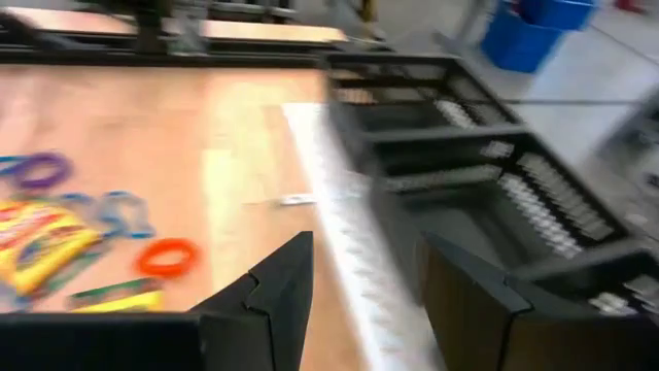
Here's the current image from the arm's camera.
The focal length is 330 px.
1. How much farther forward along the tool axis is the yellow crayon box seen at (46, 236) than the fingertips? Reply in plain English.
Estimated 7.2 inches.
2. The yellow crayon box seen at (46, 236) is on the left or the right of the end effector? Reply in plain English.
Left!
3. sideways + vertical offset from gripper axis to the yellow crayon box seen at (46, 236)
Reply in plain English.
You'd move 11.2 inches left and 3.9 inches down.
